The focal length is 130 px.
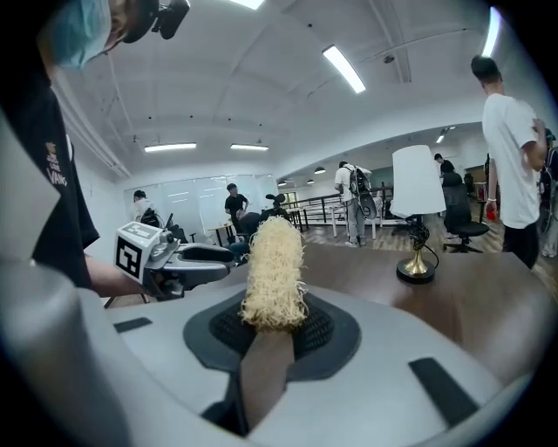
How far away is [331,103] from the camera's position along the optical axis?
9.413 feet

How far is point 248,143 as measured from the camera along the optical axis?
4539 mm

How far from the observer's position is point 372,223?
2.28 m

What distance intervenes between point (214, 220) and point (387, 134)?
539.5cm

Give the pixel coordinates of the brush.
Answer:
(273, 273)

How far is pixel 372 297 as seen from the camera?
0.29m

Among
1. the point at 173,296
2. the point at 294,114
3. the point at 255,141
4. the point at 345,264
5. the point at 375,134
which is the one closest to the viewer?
the point at 173,296

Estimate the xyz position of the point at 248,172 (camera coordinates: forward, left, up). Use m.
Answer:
(4.835, 1.161, 1.817)

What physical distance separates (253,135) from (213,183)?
7.209 feet

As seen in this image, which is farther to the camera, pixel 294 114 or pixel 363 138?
pixel 294 114

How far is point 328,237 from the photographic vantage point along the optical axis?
291.9 centimetres

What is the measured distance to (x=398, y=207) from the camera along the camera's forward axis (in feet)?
1.00

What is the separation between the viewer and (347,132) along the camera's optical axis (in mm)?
2959

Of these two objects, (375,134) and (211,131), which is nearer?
(375,134)

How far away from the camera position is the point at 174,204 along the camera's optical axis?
130.21 inches

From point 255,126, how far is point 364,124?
3298 mm

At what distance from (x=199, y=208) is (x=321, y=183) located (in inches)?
176.83

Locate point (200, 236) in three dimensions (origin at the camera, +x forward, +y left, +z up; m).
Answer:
(3.720, 2.430, -0.520)
